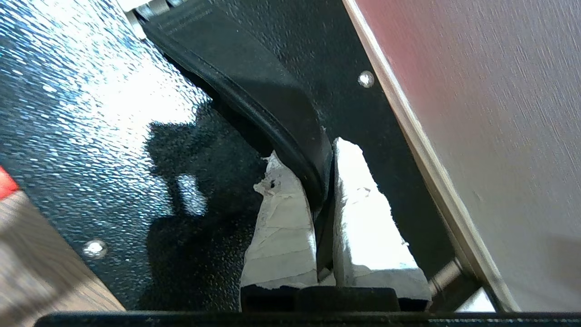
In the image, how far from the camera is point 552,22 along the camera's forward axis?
0.195 metres
